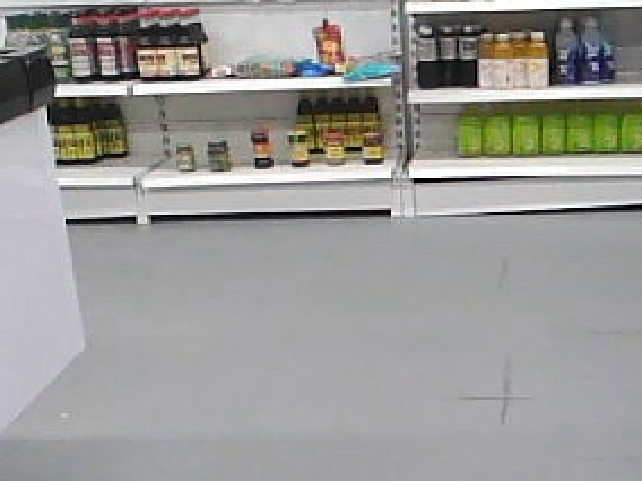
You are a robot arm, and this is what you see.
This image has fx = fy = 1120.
Question: What's the range from the camera to the point at (548, 46)?
A: 393 cm
B: 226 cm
C: 684 cm
D: 1191 cm
Answer: A

Question: Range to the point at (543, 421)?
A: 63 cm
B: 33 cm
C: 230 cm
D: 120 cm
Answer: C

Question: Please verify whether the lens is less than 700 cm from the point at (222, 260).
A: Yes
B: No
Answer: A

Question: How far is the point at (435, 339) from where the picture was taken?
A: 278 cm
B: 135 cm
Answer: A

Question: Checking: how far is the point at (532, 100) from my camera right now?
A: 396 cm
B: 1995 cm
C: 679 cm
D: 1164 cm
Answer: A

